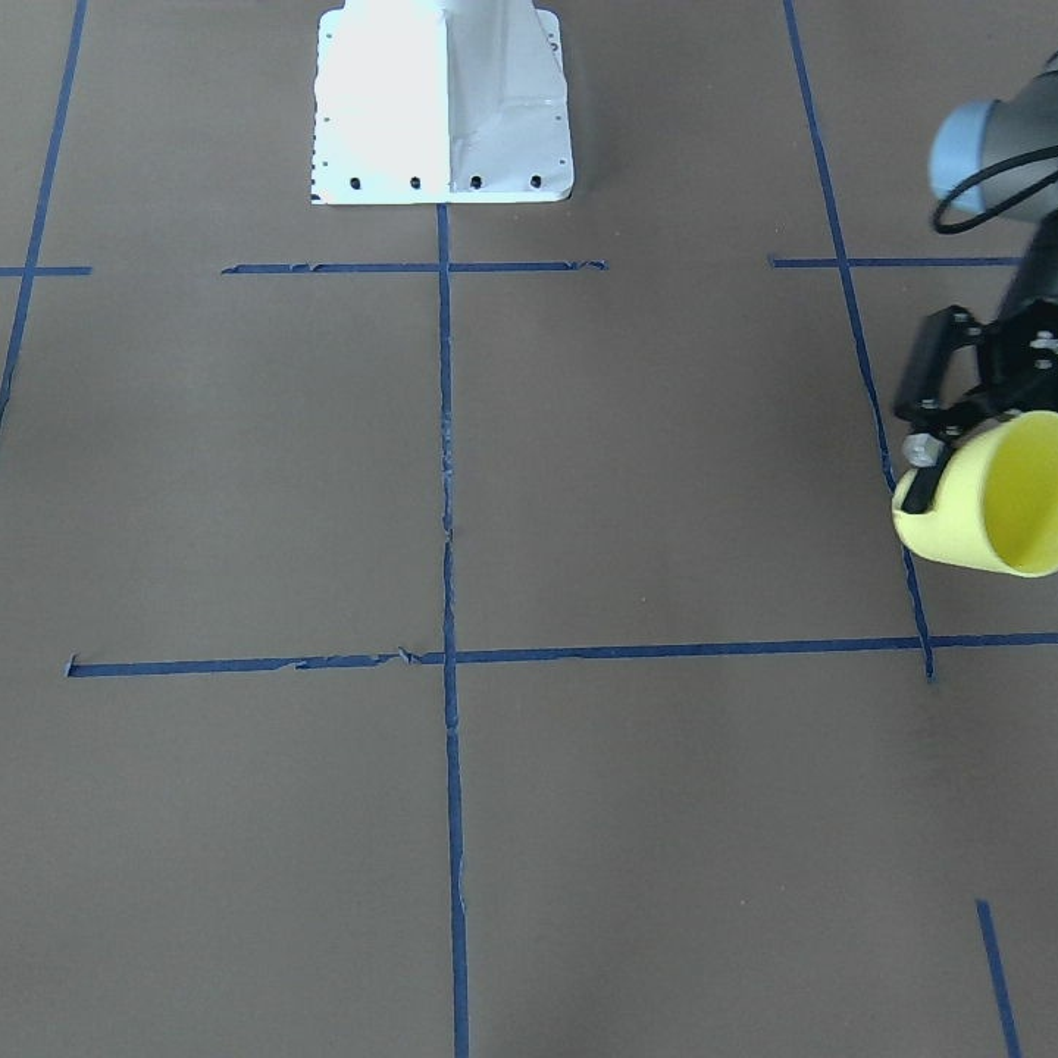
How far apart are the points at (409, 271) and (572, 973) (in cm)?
64.7
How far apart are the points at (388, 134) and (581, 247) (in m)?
0.234
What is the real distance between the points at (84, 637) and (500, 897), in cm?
39.6
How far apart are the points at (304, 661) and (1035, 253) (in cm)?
58.8
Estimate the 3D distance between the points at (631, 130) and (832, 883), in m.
0.771
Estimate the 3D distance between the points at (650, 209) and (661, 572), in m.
0.398
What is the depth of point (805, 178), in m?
1.065
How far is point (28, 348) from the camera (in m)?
0.935
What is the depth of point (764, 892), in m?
0.771
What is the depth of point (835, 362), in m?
0.971
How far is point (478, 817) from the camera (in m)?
0.781
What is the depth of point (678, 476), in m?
0.914
